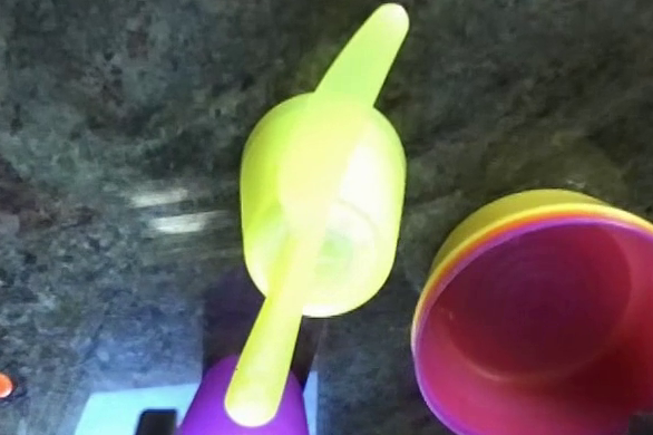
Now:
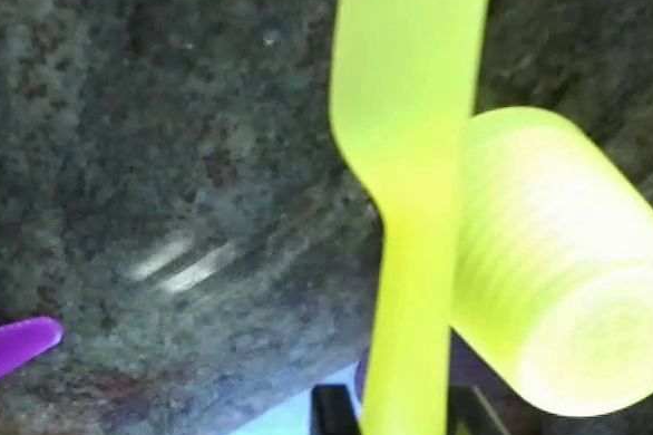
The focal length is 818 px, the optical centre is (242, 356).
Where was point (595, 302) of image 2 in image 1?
[311, 219]
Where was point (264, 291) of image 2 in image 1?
[138, 154]
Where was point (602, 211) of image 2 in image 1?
[348, 168]
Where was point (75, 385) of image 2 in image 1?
out of view
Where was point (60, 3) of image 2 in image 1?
out of view
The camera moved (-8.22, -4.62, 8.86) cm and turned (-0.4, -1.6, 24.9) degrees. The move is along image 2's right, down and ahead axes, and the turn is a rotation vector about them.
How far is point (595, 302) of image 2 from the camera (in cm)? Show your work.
Match in image 1: (311, 219)
Lens distortion: small
Without the rotation = (311, 219) rotated by (0.4, 1.6, -24.9) degrees = (268, 192)
Disparity in x = 268 - 595 = -327 px
Pixels from centre = 268 - 242 = 26 px
Depth = (focal length * move right - pixels from centre * move ahead) / disparity = (818 * (-8.22) - 26 * 8.86) / (-327) = (-6723.96 - 230.36) / (-327) = -6954.32 / (-327) = 21.3 cm
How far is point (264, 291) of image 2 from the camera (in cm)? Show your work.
Match in image 1: (138, 154)
Lens distortion: small
Without the rotation = (138, 154) rotated by (0.4, 1.6, -24.9) degrees = (84, 207)
Disparity in x = 84 - 264 = -180 px
Pixels from centre = 84 - 242 = -158 px
Depth = (focal length * move right - pixels from centre * move ahead) / disparity = (818 * (-8.22) - (-158) * 8.86) / (-180) = (-6723.96 - (-1399.88)) / (-180) = -5324.08 / (-180) = 29.6 cm
